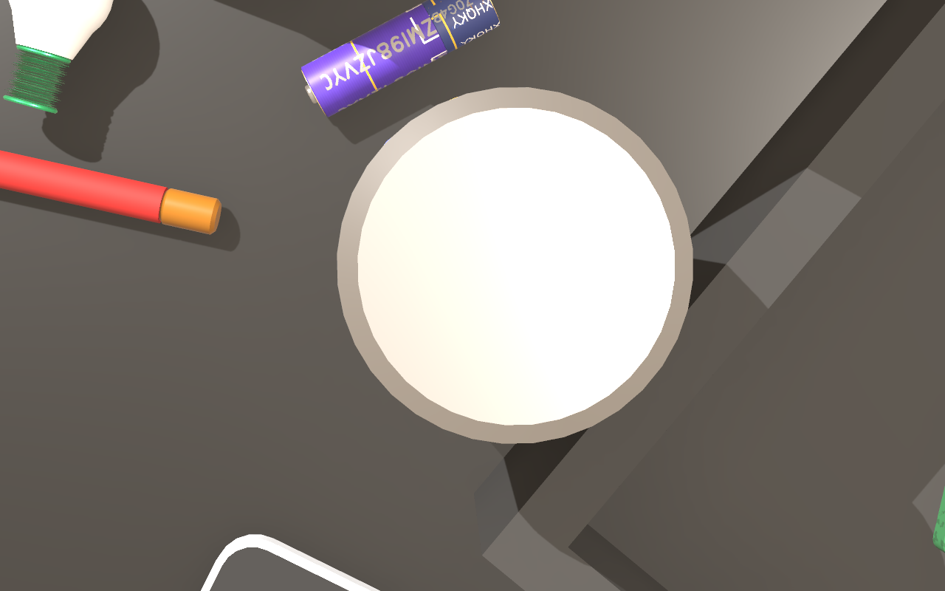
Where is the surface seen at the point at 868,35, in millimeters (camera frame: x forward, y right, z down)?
(392, 99, -65)

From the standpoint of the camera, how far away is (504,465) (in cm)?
40.0

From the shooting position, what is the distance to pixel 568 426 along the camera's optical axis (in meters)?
0.290

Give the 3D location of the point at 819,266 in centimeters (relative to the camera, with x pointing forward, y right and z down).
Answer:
(40.7, 9.0, -0.8)

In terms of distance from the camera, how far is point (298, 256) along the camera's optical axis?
0.407 meters

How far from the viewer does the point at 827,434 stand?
41.0 cm

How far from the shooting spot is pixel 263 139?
0.405 meters

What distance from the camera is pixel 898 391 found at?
40.9 cm

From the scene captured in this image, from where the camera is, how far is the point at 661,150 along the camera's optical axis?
16.06 inches

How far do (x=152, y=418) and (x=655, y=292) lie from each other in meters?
0.171

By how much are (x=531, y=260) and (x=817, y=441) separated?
0.153 m

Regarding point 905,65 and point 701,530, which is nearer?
point 905,65

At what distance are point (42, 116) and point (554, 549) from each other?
0.578 ft

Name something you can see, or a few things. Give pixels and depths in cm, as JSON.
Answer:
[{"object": "bulb", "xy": [49, 44], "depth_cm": 38.3}, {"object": "battery", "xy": [395, 50], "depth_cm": 39.1}]

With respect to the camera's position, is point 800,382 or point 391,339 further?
point 800,382

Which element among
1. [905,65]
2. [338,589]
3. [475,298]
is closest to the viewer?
[475,298]

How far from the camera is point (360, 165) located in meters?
0.406

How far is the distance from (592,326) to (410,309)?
3.3 cm
